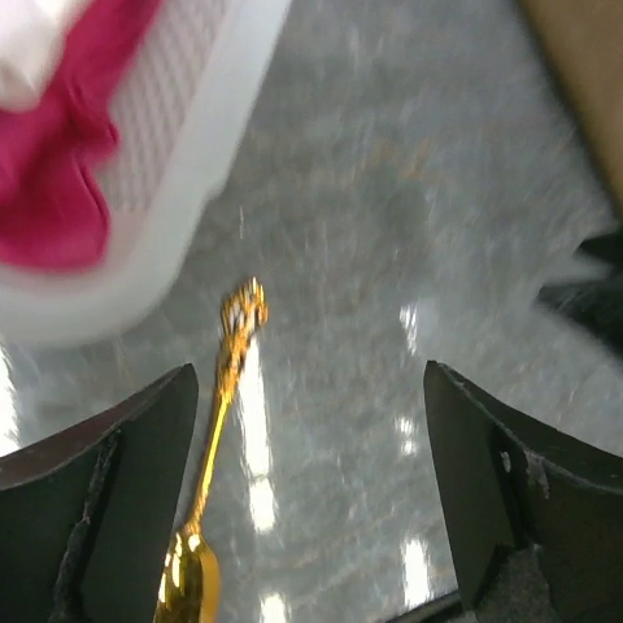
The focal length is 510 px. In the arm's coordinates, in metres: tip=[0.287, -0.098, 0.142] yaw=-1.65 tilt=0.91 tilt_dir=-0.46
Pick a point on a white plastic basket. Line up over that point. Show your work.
White plastic basket: pixel (184, 100)
Spot straight below the gripper: (206, 337)
Gap right in the picture ≈ -0.011 m
Gap up in the picture ≈ 0.116 m
Picture right, in the arm's axes = (cos(yaw), sin(yaw)) = (cos(-1.65), sin(-1.65)) = (-0.079, -0.997)
Picture up, in the arm's axes = (-sin(yaw), cos(yaw)) = (0.997, -0.079)
Move = gap right · picture right + gap up · picture up = -0.011 · (-0.079, -0.997) + 0.116 · (0.997, -0.079) = (0.117, 0.002) m
New position = tip + move = (0.287, -0.098) + (0.117, 0.002) = (0.404, -0.096) m
Distance to move = √(0.117² + 0.002²) = 0.117 m
Lined up before the move (within 0.02 m)? 0.117 ≥ 0.02, so no
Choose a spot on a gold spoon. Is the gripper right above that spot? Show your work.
Gold spoon: pixel (191, 580)
Spot straight below the gripper: (206, 337)
Gap right in the picture ≈ -0.012 m
Gap up in the picture ≈ -0.124 m
Picture right, in the arm's axes = (cos(yaw), sin(yaw)) = (cos(-1.65), sin(-1.65)) = (-0.079, -0.997)
Picture up, in the arm's axes = (-sin(yaw), cos(yaw)) = (0.997, -0.079)
Move = gap right · picture right + gap up · picture up = -0.012 · (-0.079, -0.997) + (-0.124) · (0.997, -0.079) = (-0.123, 0.022) m
New position = tip + move = (0.287, -0.098) + (-0.123, 0.022) = (0.164, -0.076) m
Distance to move = √((-0.123)² + 0.022²) = 0.125 m
Lined up (within 0.02 m)? 0.125 ≥ 0.02, so no
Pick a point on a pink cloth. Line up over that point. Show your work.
Pink cloth: pixel (12, 195)
Spot straight below the gripper: (206, 337)
Gap right in the picture ≈ -0.082 m
Gap up in the picture ≈ 0.062 m
Picture right, in the arm's axes = (cos(yaw), sin(yaw)) = (cos(-1.65), sin(-1.65)) = (-0.079, -0.997)
Picture up, in the arm's axes = (-sin(yaw), cos(yaw)) = (0.997, -0.079)
Move = gap right · picture right + gap up · picture up = -0.082 · (-0.079, -0.997) + 0.062 · (0.997, -0.079) = (0.068, 0.077) m
New position = tip + move = (0.287, -0.098) + (0.068, 0.077) = (0.355, -0.021) m
Distance to move = √(0.068² + 0.077²) = 0.103 m
Lined up before the move (within 0.02 m)? 0.103 ≥ 0.02, so no
